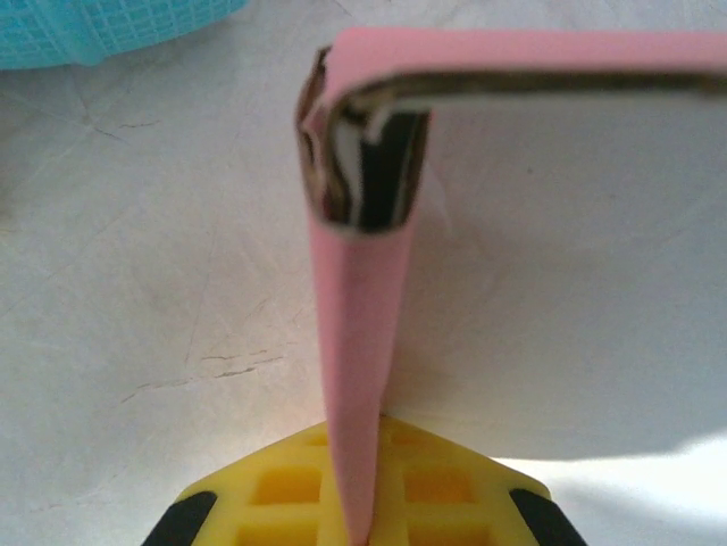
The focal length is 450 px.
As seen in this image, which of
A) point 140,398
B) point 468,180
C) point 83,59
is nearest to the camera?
point 83,59

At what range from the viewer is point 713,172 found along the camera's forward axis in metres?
0.15

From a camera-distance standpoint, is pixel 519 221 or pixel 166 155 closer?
pixel 166 155

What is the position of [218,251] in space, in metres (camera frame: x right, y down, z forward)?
(-0.036, -0.006, 0.115)

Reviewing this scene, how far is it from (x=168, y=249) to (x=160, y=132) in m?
0.03

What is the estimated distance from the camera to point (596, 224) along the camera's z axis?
14.0cm

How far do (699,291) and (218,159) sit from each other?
160 millimetres

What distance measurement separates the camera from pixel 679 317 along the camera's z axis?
0.486 ft

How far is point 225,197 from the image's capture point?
11.6 cm

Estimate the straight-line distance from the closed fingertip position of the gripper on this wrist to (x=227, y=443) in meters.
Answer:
0.04

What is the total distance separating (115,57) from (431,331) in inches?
4.26

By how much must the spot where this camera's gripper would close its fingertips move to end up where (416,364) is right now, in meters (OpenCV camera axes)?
(0.016, -0.009, 0.035)

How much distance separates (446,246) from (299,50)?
6.9cm

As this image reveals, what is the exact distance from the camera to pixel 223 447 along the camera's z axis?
11.5 cm

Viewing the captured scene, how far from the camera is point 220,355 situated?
0.12 m

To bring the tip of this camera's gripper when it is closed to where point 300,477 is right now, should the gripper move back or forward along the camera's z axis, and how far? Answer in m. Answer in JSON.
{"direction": "back", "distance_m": 0.022}

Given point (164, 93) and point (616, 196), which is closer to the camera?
point (164, 93)

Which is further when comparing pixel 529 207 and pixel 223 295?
pixel 529 207

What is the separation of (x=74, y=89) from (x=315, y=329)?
83 millimetres

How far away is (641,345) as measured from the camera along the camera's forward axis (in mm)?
145

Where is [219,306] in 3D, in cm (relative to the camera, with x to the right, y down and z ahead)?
(-3.5, 0.8, 11.5)

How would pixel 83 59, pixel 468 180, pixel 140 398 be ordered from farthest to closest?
pixel 468 180, pixel 140 398, pixel 83 59

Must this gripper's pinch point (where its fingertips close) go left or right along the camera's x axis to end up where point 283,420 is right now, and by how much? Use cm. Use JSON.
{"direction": "left", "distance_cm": 2.1}

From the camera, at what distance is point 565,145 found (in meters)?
0.14

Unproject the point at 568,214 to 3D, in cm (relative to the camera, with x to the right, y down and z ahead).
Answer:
(6.6, -1.9, 13.8)

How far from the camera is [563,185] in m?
0.14

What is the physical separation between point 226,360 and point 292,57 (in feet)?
0.27
